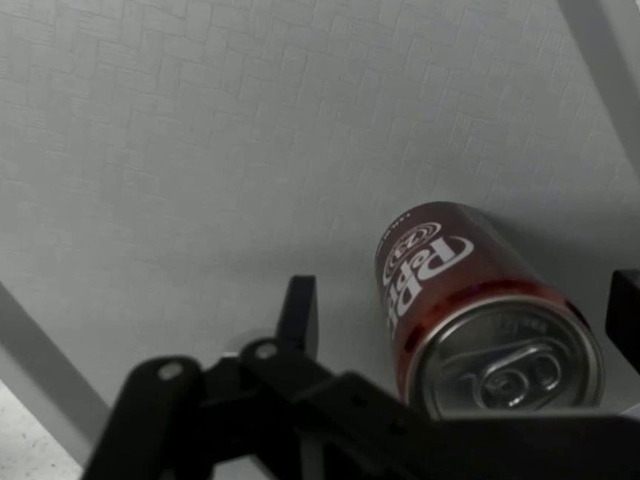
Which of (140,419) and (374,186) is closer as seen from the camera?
(140,419)

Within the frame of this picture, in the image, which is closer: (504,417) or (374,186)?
(504,417)

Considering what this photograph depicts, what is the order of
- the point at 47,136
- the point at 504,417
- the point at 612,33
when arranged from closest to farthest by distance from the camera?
1. the point at 504,417
2. the point at 612,33
3. the point at 47,136

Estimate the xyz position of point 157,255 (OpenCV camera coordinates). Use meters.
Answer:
(-0.072, 0.007, 0.248)

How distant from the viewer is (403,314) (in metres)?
0.162

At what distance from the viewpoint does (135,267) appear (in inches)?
9.85

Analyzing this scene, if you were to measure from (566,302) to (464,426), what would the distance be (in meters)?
0.069

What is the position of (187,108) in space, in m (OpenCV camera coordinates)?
(-0.054, -0.054, 0.228)

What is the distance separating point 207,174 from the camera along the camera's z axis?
0.236 meters

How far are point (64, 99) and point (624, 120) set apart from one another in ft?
0.760

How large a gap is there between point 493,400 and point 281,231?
4.97 inches

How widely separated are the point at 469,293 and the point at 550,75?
12.6 cm

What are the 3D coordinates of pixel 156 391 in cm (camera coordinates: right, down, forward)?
(-3.0, 2.8, 10.2)

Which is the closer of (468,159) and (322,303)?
(468,159)

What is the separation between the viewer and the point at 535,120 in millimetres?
224

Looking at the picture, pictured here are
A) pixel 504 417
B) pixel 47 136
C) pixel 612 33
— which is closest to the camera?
pixel 504 417

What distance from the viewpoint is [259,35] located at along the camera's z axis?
0.717ft

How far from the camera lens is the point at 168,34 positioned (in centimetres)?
22.0

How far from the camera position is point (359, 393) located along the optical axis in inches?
3.63

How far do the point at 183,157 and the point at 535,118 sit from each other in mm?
150

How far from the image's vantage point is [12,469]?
11.32 inches

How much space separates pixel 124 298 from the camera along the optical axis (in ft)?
0.836
